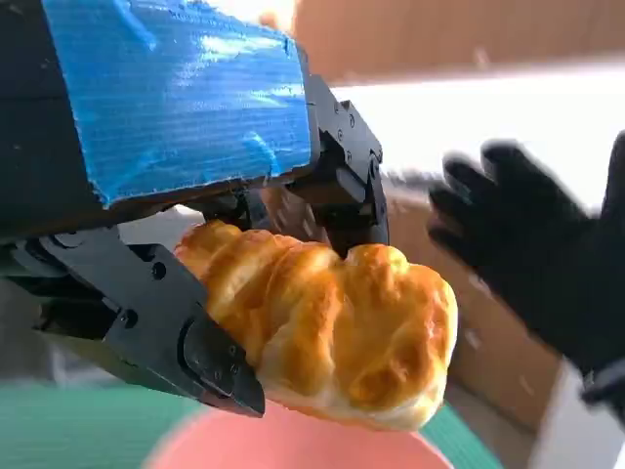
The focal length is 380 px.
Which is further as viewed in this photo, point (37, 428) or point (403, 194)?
point (403, 194)

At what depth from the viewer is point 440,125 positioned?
75.67 inches

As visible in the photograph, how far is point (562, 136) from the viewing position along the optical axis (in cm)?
146.8

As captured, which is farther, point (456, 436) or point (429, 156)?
point (429, 156)

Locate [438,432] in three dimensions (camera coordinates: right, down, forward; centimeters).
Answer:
(14.2, 21.7, 42.3)

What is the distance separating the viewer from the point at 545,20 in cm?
137.9

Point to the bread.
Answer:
(337, 333)

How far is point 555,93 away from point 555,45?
0.177 m

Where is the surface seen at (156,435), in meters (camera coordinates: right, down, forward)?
(-0.141, 0.182, 0.348)

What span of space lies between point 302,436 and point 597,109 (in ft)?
5.260

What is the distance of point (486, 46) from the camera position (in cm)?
157.5

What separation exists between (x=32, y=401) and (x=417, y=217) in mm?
1851

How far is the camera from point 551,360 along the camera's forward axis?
1.464 metres

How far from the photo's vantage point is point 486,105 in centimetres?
170.9

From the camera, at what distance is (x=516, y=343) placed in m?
1.577

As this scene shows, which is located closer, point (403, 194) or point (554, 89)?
point (554, 89)

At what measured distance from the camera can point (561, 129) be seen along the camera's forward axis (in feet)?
4.817

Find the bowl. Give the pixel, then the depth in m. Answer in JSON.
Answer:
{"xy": [294, 445], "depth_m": 0.297}

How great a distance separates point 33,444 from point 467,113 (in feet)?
6.307
